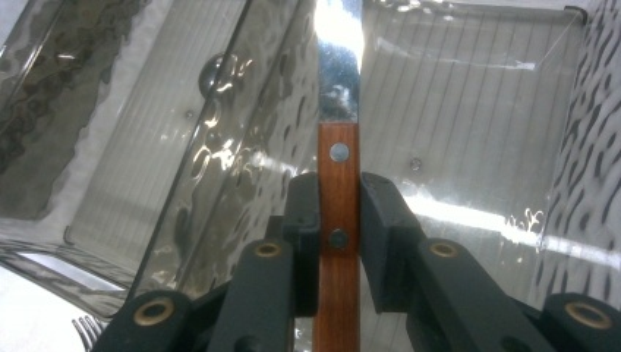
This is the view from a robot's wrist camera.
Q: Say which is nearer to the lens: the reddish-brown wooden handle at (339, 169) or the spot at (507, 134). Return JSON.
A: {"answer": "reddish-brown wooden handle at (339, 169)"}
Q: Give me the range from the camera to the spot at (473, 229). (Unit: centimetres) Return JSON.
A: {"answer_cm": 18.4}
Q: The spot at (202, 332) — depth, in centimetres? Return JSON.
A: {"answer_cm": 6.0}
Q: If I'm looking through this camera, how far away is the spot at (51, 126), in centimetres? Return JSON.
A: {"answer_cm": 25.8}
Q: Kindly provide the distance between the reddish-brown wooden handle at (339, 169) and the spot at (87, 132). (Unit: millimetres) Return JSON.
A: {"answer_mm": 289}
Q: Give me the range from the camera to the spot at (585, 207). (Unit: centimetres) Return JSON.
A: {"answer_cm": 13.6}
